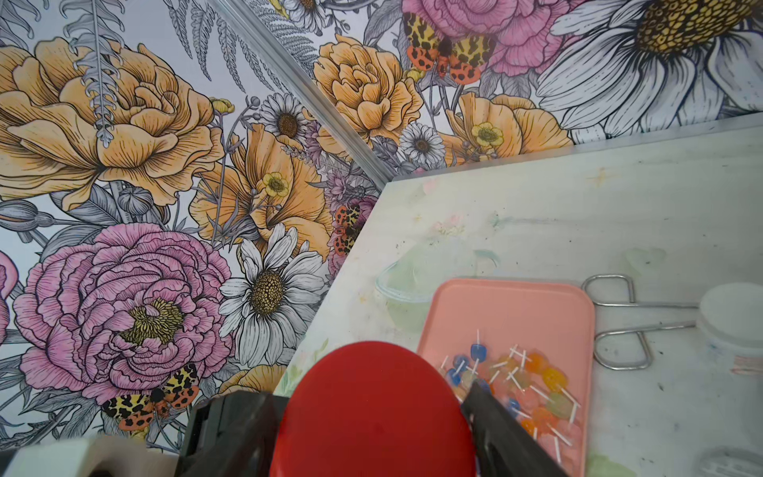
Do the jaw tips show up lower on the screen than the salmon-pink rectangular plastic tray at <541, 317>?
yes
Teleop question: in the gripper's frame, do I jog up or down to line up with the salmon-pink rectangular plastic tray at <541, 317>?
down
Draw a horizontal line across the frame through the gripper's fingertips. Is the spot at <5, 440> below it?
yes
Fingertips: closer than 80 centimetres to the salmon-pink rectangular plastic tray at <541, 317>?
yes
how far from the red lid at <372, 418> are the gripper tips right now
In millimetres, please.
15
